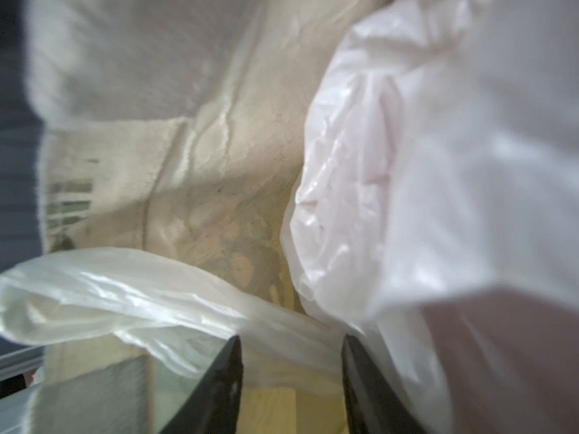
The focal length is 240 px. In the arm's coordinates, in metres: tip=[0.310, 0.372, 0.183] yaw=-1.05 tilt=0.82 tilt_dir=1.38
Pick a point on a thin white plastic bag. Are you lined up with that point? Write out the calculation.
Thin white plastic bag: pixel (85, 293)
Going straight down, the gripper lands at: (298, 345)
Gap right in the picture ~ -0.046 m
Gap up in the picture ~ 0.025 m
Picture right, in the arm's axes = (cos(yaw), sin(yaw)) = (cos(-1.05), sin(-1.05)) = (0.498, -0.867)
Picture up, in the arm's axes = (-sin(yaw), cos(yaw)) = (0.867, 0.498)
Move = gap right * picture right + gap up * picture up = -0.046 * (0.498, -0.867) + 0.025 * (0.867, 0.498) = (-0.001, 0.052) m
Goal = tip + move = (0.310, 0.372) + (-0.001, 0.052) = (0.309, 0.424) m
Distance to move = sqrt((-0.001)**2 + 0.052**2) = 0.052 m
Lined up (within 0.02 m)? 0.052 >= 0.02, so no
